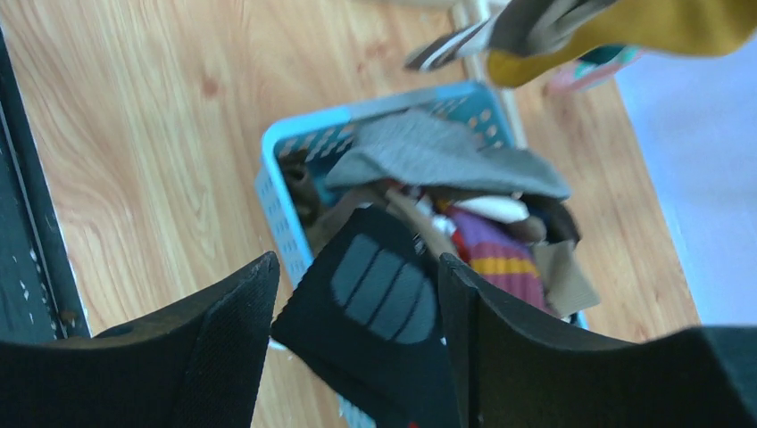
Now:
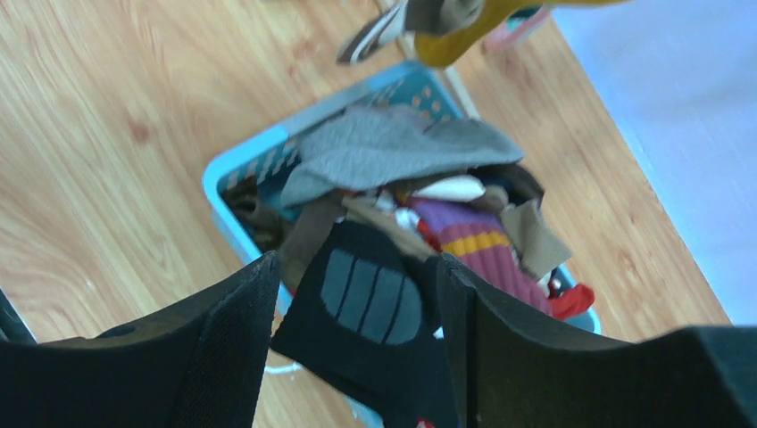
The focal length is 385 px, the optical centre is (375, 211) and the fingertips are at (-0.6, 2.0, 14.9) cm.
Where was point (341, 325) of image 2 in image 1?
[348, 315]
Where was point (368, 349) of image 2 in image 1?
[375, 345]
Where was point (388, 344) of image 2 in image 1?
[398, 342]
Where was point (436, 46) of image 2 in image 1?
[506, 68]
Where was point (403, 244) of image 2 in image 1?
[436, 248]
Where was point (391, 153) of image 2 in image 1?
[445, 157]
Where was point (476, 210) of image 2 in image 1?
[512, 236]
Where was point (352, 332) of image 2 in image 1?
[360, 325]
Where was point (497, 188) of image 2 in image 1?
[537, 220]
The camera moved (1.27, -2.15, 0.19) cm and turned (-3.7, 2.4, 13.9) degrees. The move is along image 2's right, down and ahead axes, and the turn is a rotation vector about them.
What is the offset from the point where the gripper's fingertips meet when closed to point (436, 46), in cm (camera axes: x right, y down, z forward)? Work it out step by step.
In image 1: (506, 68)
Lens distortion: small
With the camera's turn undone = (506, 68) rotated by (3.7, -2.4, -13.9) degrees = (450, 15)
Disparity in y = 15 - 46 = -31 px
Pixels from centre = 15 - 211 = -196 px
Depth = (focal length * move down - pixels from centre * move ahead) / disparity = (385 * (-2.15) - (-196) * 0.19) / (-31) = (-827.75 - (-37.24)) / (-31) = -790.51 / (-31) = 25.5 cm
Right of the camera = (x - centre x) * depth / focal length = (436 - 375) * 25.5 / 385 = 4.0 cm
Down from the camera = (y - centre y) * depth / focal length = (46 - 211) * 25.5 / 385 = -10.9 cm
Offset = (right, down, depth) - fingertips = (4.0, -10.9, 25.5) - (-0.6, 2.0, 14.9) = (4.6, -12.9, 10.6) cm
Would the fingertips close on that exact spot? no
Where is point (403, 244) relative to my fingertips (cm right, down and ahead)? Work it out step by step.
In image 1: (436, 248)
Lens distortion: small
With the camera's turn undone = (436, 248) rotated by (3.7, -2.4, -13.9) degrees = (424, 209)
Disparity in y = 209 - 244 = -35 px
Pixels from centre = 209 - 211 = -2 px
Depth = (focal length * move down - pixels from centre * move ahead) / disparity = (385 * (-2.15) - (-2) * 0.19) / (-35) = (-827.75 - (-0.38)) / (-35) = -827.37 / (-35) = 23.6 cm
Right of the camera = (x - centre x) * depth / focal length = (403 - 375) * 23.6 / 385 = 1.7 cm
Down from the camera = (y - centre y) * depth / focal length = (244 - 211) * 23.6 / 385 = 2.0 cm
Offset = (right, down, depth) - fingertips = (1.7, 2.0, 23.6) - (-0.6, 2.0, 14.9) = (2.3, 0.0, 8.7) cm
Would the fingertips close on that exact spot? no
